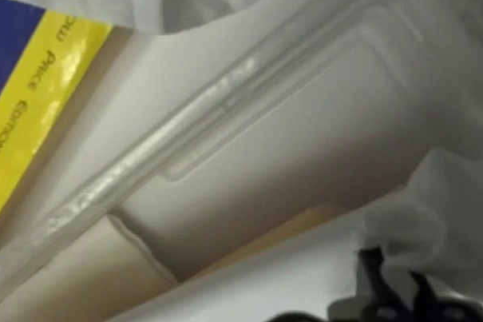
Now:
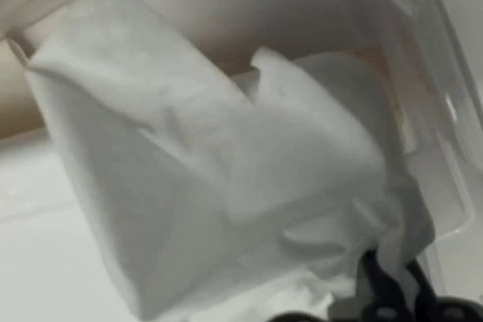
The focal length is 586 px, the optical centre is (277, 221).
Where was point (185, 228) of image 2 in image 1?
out of view
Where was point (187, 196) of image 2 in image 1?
out of view
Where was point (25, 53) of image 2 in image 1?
[124, 223]
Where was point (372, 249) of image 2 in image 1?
moved
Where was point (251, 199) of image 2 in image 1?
out of view
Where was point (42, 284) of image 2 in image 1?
out of view
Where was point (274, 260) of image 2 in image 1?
out of view
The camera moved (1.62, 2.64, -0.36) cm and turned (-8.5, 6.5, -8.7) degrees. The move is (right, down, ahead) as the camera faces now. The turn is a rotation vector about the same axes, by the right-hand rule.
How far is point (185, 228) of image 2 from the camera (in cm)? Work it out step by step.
Same point in image 1: out of view, so can't triangulate
Estimated depth ≈ 17.2 cm
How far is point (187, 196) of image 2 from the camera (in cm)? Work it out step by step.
Same point in image 1: out of view, so can't triangulate
Estimated depth ≈ 17.3 cm
